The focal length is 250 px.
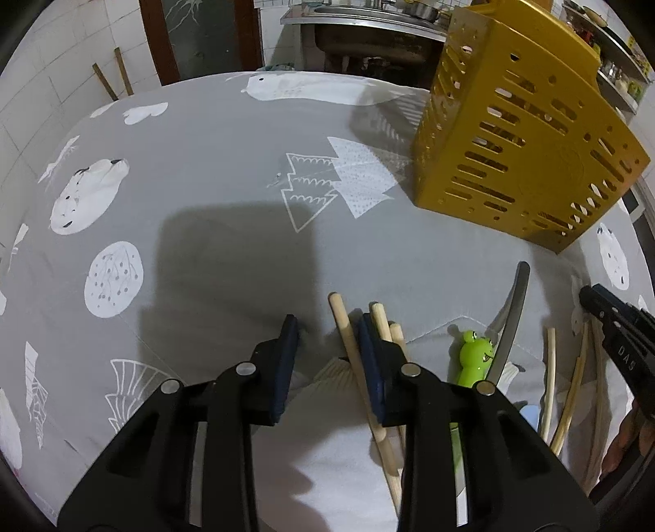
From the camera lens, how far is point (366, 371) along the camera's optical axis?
3.50 inches

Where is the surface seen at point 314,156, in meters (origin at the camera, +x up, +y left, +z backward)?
(0.074, 0.009, -0.169)

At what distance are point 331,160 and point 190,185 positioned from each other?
0.103m

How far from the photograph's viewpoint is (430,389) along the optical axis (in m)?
0.064

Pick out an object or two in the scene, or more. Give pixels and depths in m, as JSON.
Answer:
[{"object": "yellow slotted utensil holder", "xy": [523, 135], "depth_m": 0.086}, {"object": "grey printed tablecloth", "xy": [204, 163], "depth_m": 0.165}, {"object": "green frog-handled utensil", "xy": [475, 360], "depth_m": 0.103}, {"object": "metal spoon", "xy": [513, 319], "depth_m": 0.124}]

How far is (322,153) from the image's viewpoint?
0.562ft

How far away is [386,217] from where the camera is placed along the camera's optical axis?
0.494ft

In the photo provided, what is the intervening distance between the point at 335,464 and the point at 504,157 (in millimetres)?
178

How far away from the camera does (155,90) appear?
23.6cm

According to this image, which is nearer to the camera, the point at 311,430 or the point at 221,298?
the point at 311,430

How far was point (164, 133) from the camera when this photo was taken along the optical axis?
0.185 meters

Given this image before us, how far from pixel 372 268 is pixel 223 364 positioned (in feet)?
0.304

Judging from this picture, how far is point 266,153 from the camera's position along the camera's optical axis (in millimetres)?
170

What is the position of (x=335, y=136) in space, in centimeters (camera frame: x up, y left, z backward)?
(9.7, -0.6, -18.1)

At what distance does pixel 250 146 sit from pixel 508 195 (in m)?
0.185

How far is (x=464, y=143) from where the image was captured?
106 mm

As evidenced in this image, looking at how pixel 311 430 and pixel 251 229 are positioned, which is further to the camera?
pixel 251 229

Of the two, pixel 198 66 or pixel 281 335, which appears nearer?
pixel 281 335
